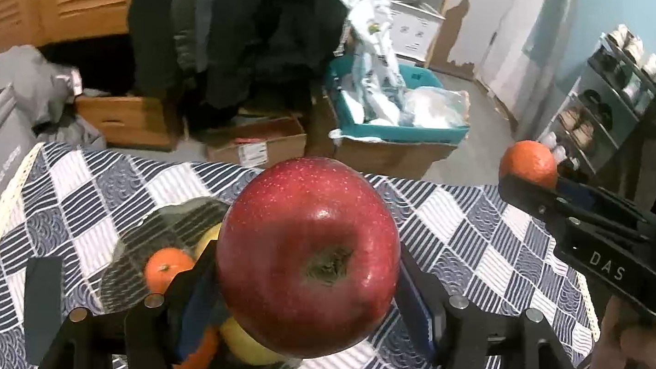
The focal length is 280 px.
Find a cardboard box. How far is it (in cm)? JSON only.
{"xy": [264, 143], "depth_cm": 75.8}
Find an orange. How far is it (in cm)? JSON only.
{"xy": [527, 160], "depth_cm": 13.9}
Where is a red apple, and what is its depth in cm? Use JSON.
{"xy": [307, 245], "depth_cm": 7.4}
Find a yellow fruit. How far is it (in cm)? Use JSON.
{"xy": [241, 344], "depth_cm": 22.7}
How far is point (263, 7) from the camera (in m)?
0.463
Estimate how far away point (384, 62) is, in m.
0.568
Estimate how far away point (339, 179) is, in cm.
8.6
